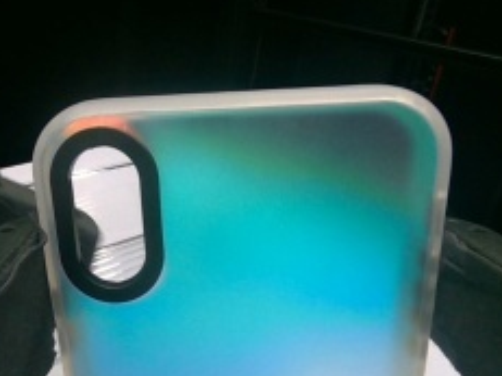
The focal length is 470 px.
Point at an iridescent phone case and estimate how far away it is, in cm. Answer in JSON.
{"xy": [246, 348], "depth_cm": 9.1}
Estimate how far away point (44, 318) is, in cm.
8.8
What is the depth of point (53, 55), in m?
1.219
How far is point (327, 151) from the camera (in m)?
0.079
